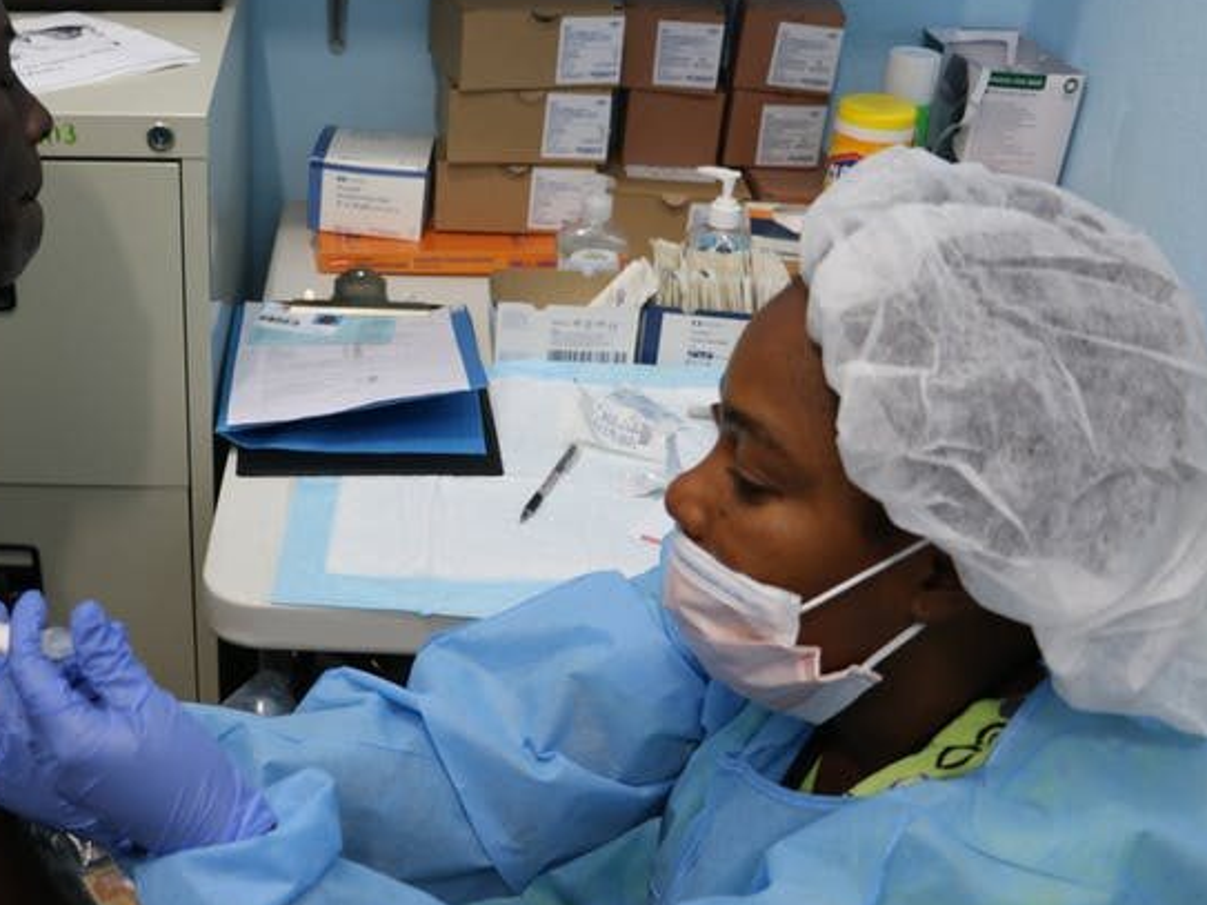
[request] What's the distance to the purple latex glove at (x=127, y=739) from the camera position? Tell me briefly.
[reply] Looks like 1.09m.
[request] depth check: the white surgical mask at (x=767, y=634) vs the blue clipboard at (x=376, y=428), which is farther
Answer in a sentence.
[reply] The blue clipboard is the more distant one.
[request] What distance separates the printed document at (x=338, y=363) from the camera? Tell me briefly.
[reply] 1.58m, roughly.
